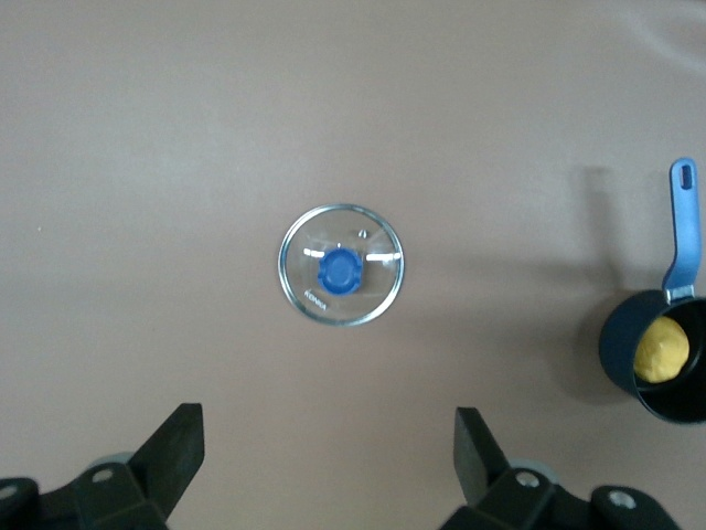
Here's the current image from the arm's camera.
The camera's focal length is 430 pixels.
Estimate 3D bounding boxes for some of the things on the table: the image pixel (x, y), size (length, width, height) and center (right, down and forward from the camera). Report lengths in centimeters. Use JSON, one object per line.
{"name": "glass pot lid", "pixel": [340, 264], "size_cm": [16.8, 16.6, 6.2], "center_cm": [-1.6, 0.4, 56.8]}

